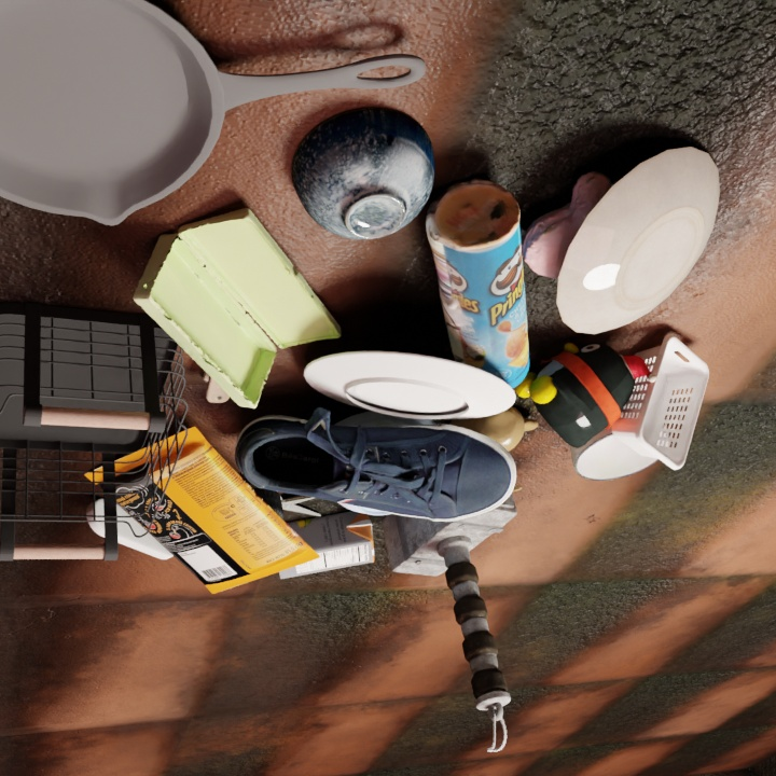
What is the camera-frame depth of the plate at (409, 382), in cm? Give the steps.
Opposite edges: (305, 369), (514, 403)
Physical span across the line of sight ≈ 20.9 cm
Span in pixels = √((514 − 305)² + (403 − 369)²) = 212 px
Focal length ≈ 990 px
Distance = focal length × physical span ÷ span in pixels = 990 × 20.9 ÷ 212 = 97.6 cm
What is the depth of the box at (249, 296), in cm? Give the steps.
Opposite edges: (159, 237), (271, 368)
Physical span across the line of sight ≈ 15.0 cm
Span in pixels = √((271 − 159)² + (368 − 237)²) = 172 px
Distance = focal length × physical span ÷ span in pixels = 990 × 15.0 ÷ 172 = 86.3 cm
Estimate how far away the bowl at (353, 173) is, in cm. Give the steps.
Opposite edges: (290, 173), (435, 173)
Physical span across the line of sight ≈ 11.2 cm
Span in pixels = 435 − 290 = 145 px
Distance = focal length × physical span ÷ span in pixels = 990 × 11.2 ÷ 145 = 76.5 cm
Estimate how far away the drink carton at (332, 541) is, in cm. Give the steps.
Opposite edges: (279, 574), (375, 557)
Physical span across the line of sight ≈ 12.4 cm
Span in pixels = √((375 − 279)² + (574 − 557)²) = 97 px
Distance = focal length × physical span ÷ span in pixels = 990 × 12.4 ÷ 97 = 126.6 cm
